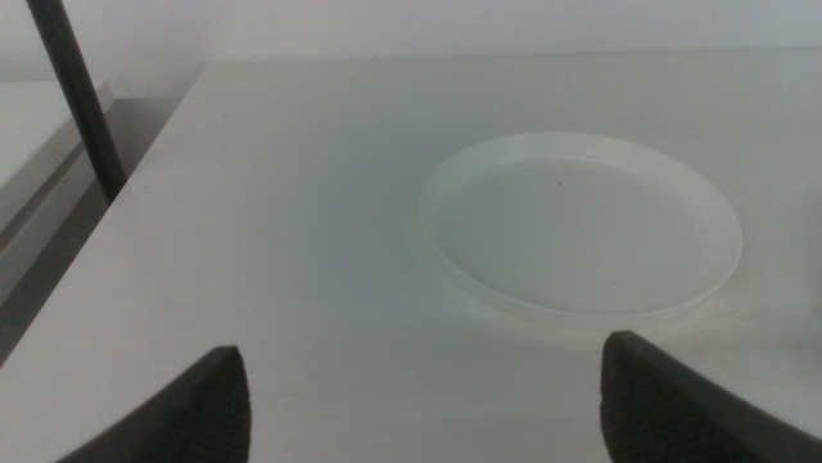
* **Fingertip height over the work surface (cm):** 12.9
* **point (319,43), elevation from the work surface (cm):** 1.9
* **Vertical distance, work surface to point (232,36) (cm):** 2.8
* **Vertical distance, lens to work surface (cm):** 22.6
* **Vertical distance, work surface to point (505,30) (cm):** 2.7
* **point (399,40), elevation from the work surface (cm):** 2.0
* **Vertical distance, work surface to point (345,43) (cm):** 1.9
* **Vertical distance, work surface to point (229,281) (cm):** 0.0
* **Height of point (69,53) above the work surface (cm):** 10.0
